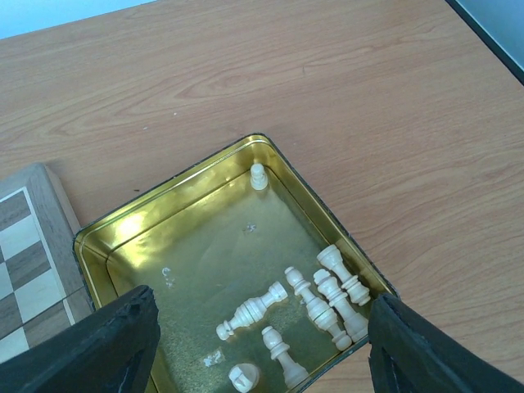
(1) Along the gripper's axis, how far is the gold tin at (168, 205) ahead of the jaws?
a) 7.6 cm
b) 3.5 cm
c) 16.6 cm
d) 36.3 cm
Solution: c)
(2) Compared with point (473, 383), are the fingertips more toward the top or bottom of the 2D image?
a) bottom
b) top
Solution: b)
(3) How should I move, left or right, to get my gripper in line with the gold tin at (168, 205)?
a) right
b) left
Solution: b)
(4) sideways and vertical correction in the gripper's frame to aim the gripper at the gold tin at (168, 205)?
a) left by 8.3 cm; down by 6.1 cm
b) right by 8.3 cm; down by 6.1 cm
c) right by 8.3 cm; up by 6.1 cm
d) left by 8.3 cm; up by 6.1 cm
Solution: a)
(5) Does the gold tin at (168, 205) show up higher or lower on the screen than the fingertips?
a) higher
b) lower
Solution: a)
